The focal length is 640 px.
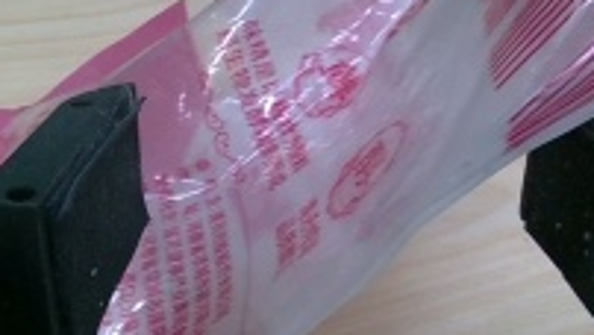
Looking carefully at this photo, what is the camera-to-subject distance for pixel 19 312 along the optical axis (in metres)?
0.07

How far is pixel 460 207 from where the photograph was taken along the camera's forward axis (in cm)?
21.9

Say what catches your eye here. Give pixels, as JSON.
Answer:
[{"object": "crinkled clear plastic bag", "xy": [407, 71]}]

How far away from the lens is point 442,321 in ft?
0.64

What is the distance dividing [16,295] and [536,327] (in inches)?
6.39

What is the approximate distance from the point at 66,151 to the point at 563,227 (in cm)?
7.1

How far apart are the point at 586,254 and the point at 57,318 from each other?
0.227ft

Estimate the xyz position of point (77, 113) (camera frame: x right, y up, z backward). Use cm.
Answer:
(-3.2, 0.8, -9.1)

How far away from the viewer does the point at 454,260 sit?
0.678 ft

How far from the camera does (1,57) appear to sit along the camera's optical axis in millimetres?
259

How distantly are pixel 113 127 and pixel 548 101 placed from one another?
0.06 m

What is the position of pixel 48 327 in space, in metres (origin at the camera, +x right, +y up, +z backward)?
(-0.028, -0.018, -0.073)

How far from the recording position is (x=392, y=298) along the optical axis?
0.20m

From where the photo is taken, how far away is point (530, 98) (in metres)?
0.08

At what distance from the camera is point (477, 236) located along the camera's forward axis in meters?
0.21
